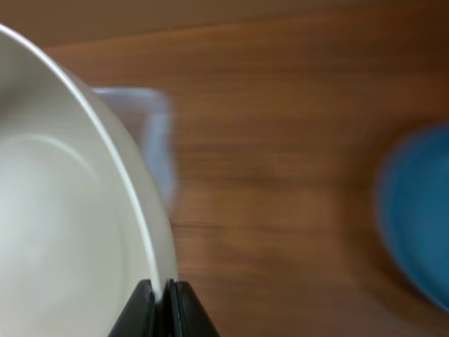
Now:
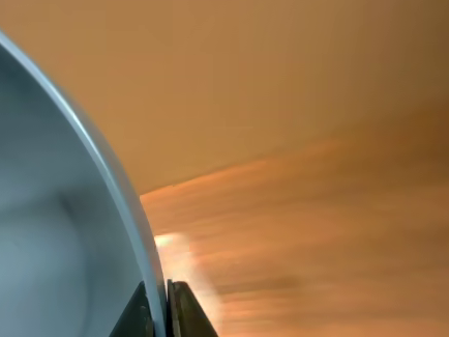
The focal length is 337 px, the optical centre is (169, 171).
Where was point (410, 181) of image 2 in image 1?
[388, 65]
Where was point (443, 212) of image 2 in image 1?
[412, 96]
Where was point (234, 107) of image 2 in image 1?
out of view
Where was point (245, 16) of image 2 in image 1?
out of view
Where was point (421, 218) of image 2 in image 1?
[391, 100]
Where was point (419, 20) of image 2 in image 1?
out of view
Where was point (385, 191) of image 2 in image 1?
[363, 70]
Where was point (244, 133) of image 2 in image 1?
out of view
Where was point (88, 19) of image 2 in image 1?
out of view
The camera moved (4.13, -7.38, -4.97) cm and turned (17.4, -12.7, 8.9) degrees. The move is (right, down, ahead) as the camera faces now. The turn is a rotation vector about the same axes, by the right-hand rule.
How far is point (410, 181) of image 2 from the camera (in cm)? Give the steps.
Same point in image 1: (388, 65)
Lens distortion: small
With the camera's turn undone = (388, 65) rotated by (-17.4, 12.7, -8.9) degrees = (478, 120)
Disparity in x = 478 - 410 = 68 px
Pixels from centre = 478 - 169 = 309 px
Depth = (focal length * move right - pixels from centre * move ahead) / disparity = (337 * 4.13 - 309 * (-4.97)) / 68 = (1391.81 - (-1535.73)) / 68 = 2927.54 / 68 = 43.1 cm
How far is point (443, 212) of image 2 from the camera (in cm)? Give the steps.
Same point in image 1: (412, 96)
Lens distortion: small
With the camera's turn undone = (412, 96) rotated by (-17.4, 12.7, -8.9) degrees = (524, 146)
Disparity in x = 524 - 443 = 81 px
Pixels from centre = 524 - 169 = 355 px
Depth = (focal length * move right - pixels from centre * move ahead) / disparity = (337 * 4.13 - 355 * (-4.97)) / 81 = (1391.81 - (-1764.35)) / 81 = 3156.16 / 81 = 39.0 cm
